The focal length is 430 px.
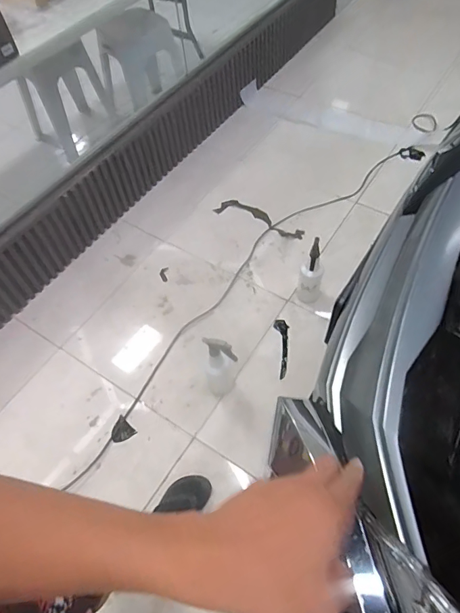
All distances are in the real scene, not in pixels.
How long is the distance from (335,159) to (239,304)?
89.7 cm

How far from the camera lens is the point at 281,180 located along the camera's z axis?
1.925m

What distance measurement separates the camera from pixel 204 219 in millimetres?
1835

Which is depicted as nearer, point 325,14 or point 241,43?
point 241,43

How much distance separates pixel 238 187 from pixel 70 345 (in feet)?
3.245

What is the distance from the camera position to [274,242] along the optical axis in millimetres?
1752

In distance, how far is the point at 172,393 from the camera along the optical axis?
4.637 feet

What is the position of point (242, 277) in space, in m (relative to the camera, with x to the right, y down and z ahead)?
(0.048, -0.113, 1.653)

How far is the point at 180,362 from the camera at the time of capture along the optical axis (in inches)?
57.89

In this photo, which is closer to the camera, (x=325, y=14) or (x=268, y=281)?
(x=268, y=281)

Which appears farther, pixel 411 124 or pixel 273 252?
pixel 411 124

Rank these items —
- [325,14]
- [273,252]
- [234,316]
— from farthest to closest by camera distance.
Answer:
[325,14] > [273,252] > [234,316]

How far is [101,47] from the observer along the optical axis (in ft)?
6.696

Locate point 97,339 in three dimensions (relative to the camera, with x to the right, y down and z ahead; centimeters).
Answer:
(-48.1, 11.9, 156.6)

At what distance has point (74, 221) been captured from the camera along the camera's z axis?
1.686 meters

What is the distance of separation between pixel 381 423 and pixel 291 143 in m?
1.873

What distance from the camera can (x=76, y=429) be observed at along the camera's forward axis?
4.473 feet

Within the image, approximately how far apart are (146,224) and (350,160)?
0.970 meters

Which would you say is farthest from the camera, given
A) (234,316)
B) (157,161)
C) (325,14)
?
(325,14)

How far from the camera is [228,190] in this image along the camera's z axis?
1.926 meters

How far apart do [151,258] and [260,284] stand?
1.470 feet

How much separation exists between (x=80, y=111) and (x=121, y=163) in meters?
0.873

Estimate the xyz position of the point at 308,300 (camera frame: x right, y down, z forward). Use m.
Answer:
(0.287, -0.021, 1.582)
